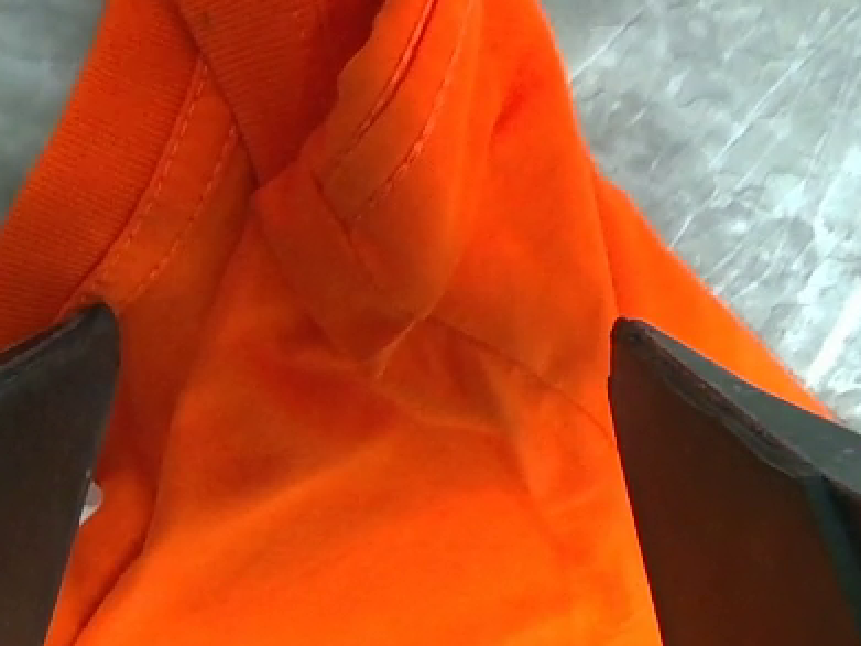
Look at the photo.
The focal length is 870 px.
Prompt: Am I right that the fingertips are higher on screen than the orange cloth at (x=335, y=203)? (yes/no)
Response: no

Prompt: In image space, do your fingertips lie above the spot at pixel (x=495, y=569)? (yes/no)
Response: yes

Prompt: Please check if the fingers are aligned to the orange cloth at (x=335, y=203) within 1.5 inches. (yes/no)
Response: yes

